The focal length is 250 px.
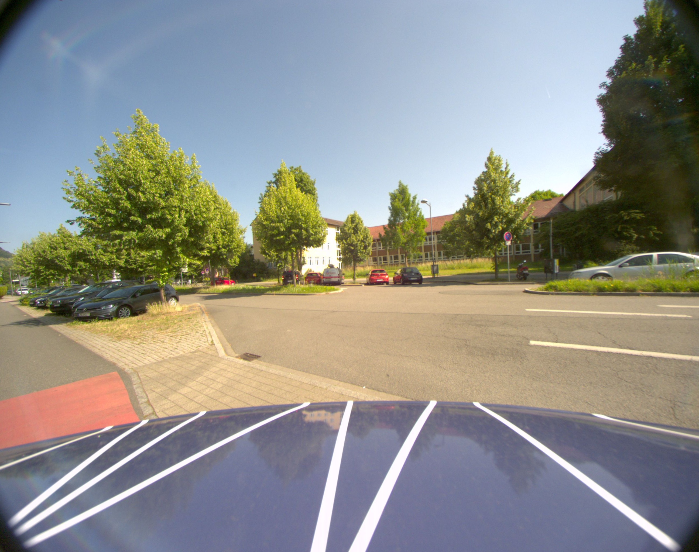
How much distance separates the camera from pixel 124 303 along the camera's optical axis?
35.9 ft

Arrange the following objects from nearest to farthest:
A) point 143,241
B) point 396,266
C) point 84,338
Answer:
point 84,338 < point 143,241 < point 396,266

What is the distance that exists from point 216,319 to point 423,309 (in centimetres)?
813

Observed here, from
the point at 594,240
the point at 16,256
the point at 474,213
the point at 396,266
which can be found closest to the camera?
the point at 474,213

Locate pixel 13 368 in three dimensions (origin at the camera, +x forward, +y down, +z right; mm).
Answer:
(5155, 1893, -7090)

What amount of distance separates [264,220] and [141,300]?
7.57 m

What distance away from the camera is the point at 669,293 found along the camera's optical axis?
25.0 ft

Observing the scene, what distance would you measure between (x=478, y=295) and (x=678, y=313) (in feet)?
17.1

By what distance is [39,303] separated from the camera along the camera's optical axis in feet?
59.4

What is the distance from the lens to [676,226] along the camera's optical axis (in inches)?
724

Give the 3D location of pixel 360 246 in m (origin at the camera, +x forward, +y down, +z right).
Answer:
(22.76, -2.98, 0.92)

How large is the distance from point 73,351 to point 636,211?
1418 inches

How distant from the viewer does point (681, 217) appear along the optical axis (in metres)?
18.0

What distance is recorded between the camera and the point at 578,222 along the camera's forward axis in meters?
25.1

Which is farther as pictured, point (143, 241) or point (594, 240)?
point (594, 240)

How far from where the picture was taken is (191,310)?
11994mm

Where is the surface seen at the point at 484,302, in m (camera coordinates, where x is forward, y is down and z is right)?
(9.16, 0.89, 4.99)

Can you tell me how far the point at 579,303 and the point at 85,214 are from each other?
59.3 feet

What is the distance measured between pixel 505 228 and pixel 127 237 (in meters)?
19.7

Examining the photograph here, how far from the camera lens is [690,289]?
7.44 m

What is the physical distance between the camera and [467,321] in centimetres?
677

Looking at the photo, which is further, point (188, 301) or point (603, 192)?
point (603, 192)

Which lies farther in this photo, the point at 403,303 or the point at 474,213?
the point at 474,213
